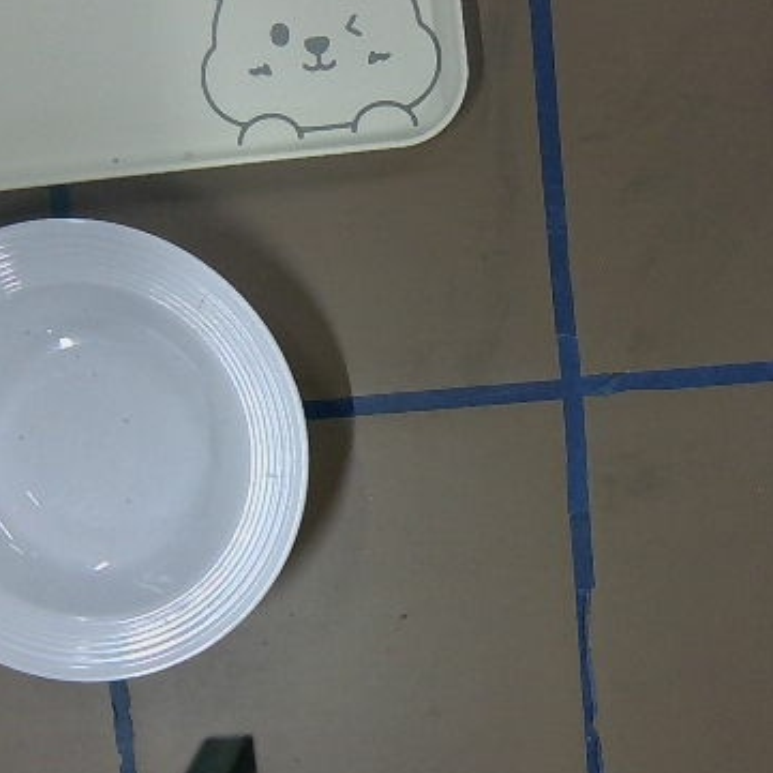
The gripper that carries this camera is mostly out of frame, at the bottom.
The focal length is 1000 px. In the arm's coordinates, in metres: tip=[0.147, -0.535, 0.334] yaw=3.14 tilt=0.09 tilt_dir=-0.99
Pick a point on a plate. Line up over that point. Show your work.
Plate: pixel (78, 446)
Spot straight below the gripper: (540, 484)
Gap right in the image ≈ -0.231 m
Gap up in the image ≈ 0.024 m
Image right, in the arm's axes = (cos(yaw), sin(yaw)) = (cos(3.14), sin(3.14)) = (-1.000, 0.002)
Image up, in the arm's axes = (-sin(yaw), cos(yaw)) = (-0.002, -1.000)
Move = gap right · image right + gap up · image up = -0.231 · (-1.000, 0.002) + 0.024 · (-0.002, -1.000) = (0.231, -0.024) m
Goal = tip + move = (0.147, -0.535) + (0.231, -0.024) = (0.378, -0.559) m
Length of the move = √(0.231² + (-0.024)²) = 0.232 m
Lined up before the move (within 0.02 m)? 0.232 ≥ 0.02, so no
